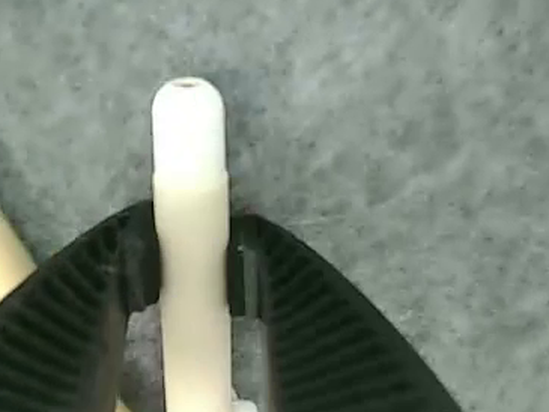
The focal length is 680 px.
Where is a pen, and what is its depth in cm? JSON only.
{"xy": [187, 149], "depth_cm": 10.5}
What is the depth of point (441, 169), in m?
0.122
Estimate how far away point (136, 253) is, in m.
0.108
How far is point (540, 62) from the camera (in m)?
0.117
